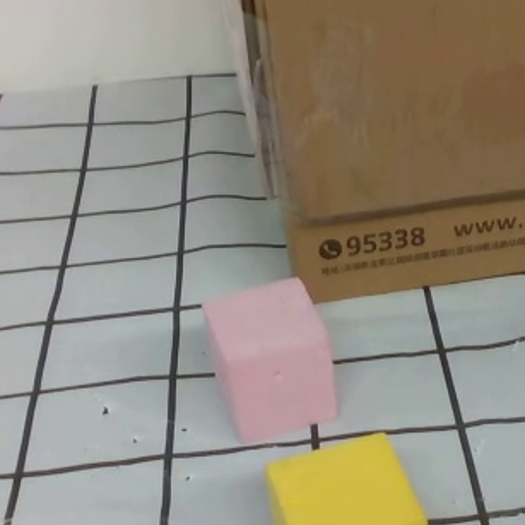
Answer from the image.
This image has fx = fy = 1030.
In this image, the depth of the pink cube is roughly 13 inches.
